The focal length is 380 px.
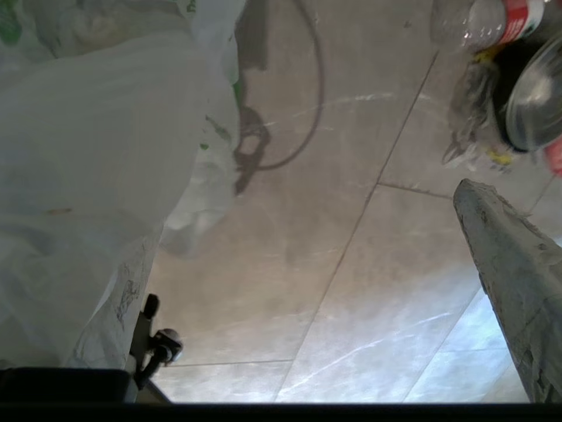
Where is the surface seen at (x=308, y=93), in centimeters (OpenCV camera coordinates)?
(3.6, -15.6, 50.3)

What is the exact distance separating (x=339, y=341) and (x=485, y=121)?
1.706 ft

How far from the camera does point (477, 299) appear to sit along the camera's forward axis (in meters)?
0.92

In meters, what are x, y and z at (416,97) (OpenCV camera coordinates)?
(0.197, -0.166, 0.548)

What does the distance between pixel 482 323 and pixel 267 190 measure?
76.9 centimetres

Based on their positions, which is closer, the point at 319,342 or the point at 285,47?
the point at 285,47

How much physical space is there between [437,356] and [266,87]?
2.839 ft

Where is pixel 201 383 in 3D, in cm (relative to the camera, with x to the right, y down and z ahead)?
(-15.9, 34.1, 75.0)

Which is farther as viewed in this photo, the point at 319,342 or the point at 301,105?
the point at 319,342

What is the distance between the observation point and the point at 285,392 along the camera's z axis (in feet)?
2.79

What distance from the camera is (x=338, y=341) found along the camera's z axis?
2.681 ft

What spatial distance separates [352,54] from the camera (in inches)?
19.06

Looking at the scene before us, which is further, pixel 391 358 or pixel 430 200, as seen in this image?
pixel 391 358

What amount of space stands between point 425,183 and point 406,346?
458 millimetres

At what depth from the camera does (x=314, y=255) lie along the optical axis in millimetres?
668

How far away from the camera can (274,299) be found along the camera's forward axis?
692 mm

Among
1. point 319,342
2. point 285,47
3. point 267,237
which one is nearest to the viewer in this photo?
point 285,47

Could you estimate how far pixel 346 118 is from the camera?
538mm

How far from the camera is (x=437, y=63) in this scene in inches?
20.61

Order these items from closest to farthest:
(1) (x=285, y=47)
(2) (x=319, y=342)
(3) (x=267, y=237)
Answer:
1. (1) (x=285, y=47)
2. (3) (x=267, y=237)
3. (2) (x=319, y=342)

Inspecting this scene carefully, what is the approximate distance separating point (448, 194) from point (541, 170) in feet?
0.72

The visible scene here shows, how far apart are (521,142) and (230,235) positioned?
462mm

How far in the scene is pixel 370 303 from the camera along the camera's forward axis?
0.79 m
